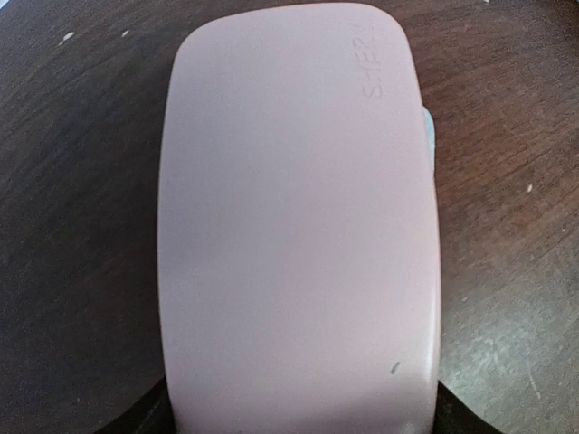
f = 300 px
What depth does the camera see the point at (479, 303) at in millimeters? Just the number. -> 97
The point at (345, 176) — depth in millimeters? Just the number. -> 67
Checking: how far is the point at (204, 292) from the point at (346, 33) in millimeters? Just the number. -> 77
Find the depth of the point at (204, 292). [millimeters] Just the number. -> 67
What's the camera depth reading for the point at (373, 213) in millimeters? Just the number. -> 65
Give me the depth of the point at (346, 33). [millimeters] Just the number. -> 72
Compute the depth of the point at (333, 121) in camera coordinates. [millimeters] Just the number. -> 68
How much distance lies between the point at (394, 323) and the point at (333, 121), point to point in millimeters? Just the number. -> 48
